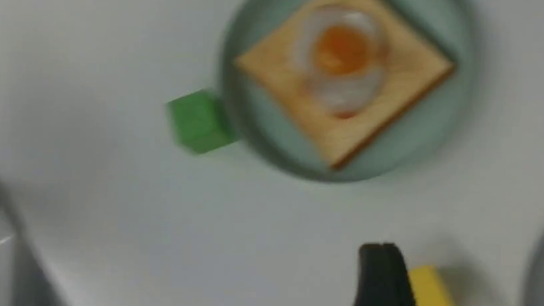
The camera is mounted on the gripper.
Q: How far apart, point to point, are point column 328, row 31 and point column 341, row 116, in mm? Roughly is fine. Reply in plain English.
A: Estimated: 65 mm.
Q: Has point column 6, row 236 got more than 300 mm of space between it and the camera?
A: Yes.
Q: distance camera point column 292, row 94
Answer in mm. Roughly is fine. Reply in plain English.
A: That's 449 mm.
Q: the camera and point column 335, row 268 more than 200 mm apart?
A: Yes.
